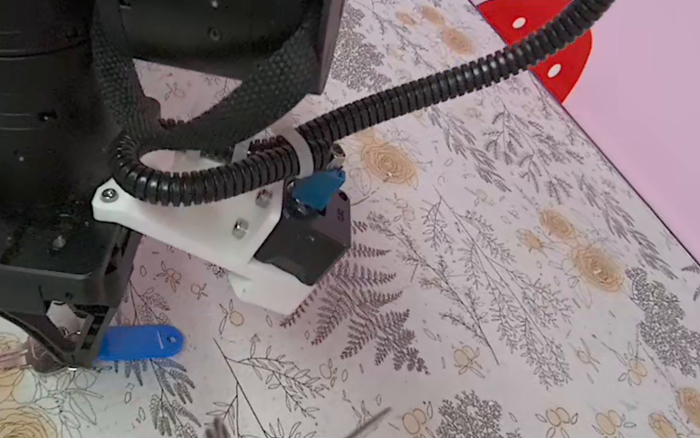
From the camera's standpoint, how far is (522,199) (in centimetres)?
50.7

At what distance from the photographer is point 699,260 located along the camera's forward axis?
1.897 ft

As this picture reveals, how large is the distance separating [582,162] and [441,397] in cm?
30.2

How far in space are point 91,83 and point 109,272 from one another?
0.06m

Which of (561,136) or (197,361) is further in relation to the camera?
(561,136)

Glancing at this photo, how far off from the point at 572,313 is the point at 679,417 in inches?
3.34

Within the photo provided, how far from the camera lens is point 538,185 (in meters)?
0.53

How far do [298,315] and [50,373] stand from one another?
0.14 m

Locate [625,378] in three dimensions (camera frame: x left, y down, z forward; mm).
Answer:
(-174, 98, 424)

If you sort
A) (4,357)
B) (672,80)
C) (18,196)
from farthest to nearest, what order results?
(672,80) → (4,357) → (18,196)

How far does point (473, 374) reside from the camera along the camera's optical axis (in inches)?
14.75

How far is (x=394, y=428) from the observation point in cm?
32.9

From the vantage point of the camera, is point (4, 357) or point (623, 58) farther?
point (623, 58)

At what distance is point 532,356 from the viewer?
40.3 cm

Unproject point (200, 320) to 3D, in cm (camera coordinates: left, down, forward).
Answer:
(8.2, 5.1, 32.0)

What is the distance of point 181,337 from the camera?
305 millimetres

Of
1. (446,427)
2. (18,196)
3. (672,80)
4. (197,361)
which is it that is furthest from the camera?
(672,80)

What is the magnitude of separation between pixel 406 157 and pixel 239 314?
20.4 cm

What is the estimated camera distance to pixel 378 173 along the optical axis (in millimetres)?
458

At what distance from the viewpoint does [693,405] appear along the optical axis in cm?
43.4

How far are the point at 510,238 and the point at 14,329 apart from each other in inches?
13.45

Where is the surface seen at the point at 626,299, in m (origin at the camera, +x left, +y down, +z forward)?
(-0.196, 0.056, 0.478)
